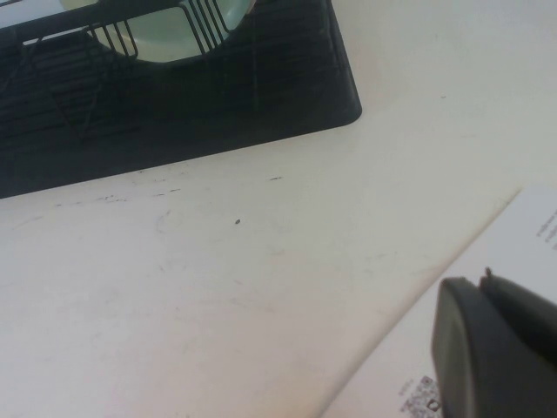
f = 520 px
(1) Distance from the white printed sheet seen at (522, 235) to point (294, 91) in centimetres?
Solution: 21.5 cm.
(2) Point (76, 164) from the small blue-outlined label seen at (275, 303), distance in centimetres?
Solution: Small blue-outlined label not visible.
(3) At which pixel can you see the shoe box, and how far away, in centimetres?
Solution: Can't see any shoe box.
